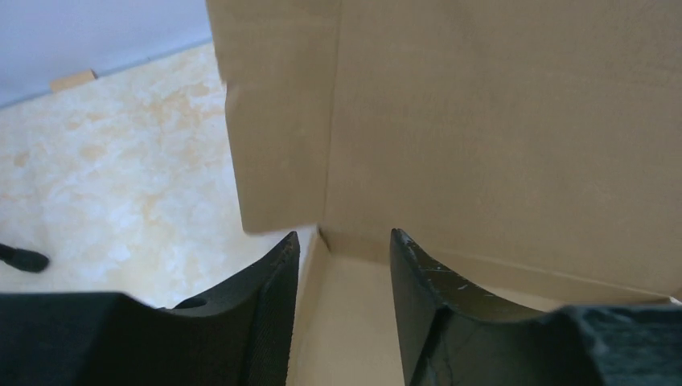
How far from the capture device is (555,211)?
0.692ft

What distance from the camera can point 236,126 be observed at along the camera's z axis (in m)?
0.176

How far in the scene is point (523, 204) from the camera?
0.699 ft

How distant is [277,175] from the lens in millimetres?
211

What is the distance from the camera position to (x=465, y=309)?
0.226 feet

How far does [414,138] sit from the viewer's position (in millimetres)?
194

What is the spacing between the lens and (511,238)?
0.234 meters

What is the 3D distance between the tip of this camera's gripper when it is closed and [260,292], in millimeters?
70

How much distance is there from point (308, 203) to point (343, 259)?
0.093 m

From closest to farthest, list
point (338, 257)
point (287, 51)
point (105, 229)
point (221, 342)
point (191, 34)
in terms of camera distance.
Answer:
point (221, 342) < point (287, 51) < point (338, 257) < point (105, 229) < point (191, 34)

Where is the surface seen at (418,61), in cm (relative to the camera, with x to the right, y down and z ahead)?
(3.4, -6.2, 16.3)

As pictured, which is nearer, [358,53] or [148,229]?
[358,53]

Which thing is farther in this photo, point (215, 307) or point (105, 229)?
point (105, 229)

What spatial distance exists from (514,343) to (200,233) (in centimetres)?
33.9

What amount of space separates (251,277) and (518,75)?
14.7cm

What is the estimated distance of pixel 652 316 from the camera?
33 mm

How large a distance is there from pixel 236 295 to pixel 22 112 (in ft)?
1.666

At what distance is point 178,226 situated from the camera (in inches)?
13.55

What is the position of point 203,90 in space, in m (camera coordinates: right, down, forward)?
(-0.180, -0.129, 0.436)

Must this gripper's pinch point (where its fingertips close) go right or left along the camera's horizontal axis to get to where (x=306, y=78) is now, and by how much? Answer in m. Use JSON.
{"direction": "left", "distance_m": 0.020}

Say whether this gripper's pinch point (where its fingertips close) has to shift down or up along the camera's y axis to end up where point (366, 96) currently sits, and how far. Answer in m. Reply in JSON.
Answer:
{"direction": "up", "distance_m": 0.069}

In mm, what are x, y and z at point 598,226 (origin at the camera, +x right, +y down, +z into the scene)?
(155, 20, 211)

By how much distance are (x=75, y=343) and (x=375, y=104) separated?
16.7 centimetres

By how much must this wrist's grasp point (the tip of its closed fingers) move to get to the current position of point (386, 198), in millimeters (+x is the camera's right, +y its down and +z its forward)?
(26, -16, 83)

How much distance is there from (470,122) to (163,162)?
33.3cm

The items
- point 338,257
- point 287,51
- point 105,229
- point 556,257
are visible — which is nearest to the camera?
point 287,51

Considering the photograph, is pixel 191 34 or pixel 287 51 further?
pixel 191 34
